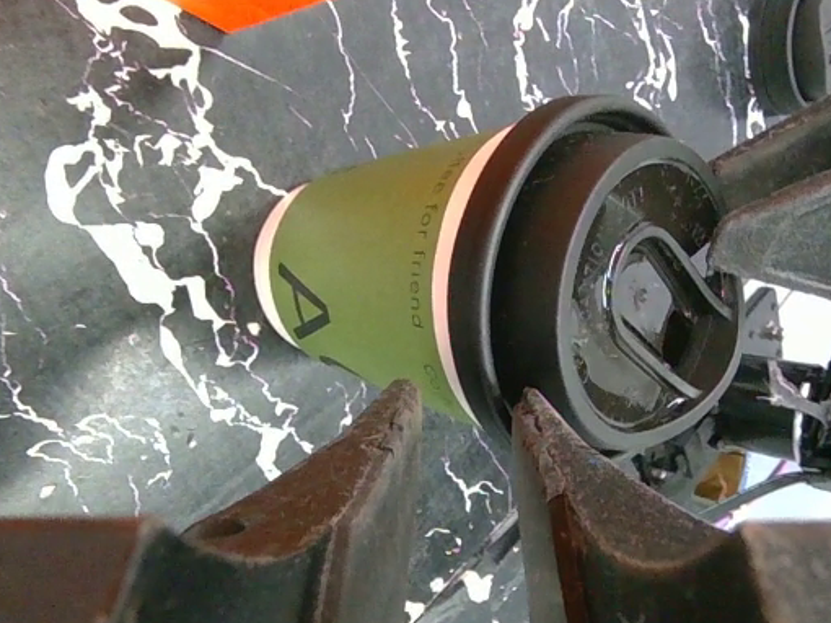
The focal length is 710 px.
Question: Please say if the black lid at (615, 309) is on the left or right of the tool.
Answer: right

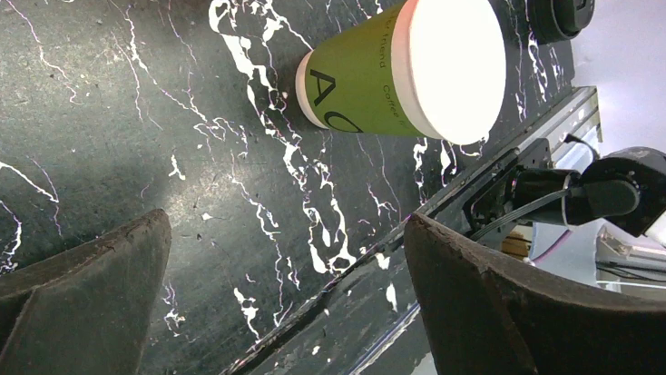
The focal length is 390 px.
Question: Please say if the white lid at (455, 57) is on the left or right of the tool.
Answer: right

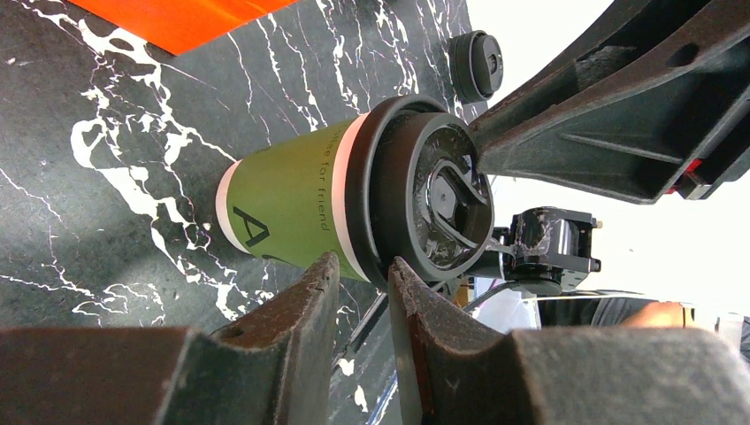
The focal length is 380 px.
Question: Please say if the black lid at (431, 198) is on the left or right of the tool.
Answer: right

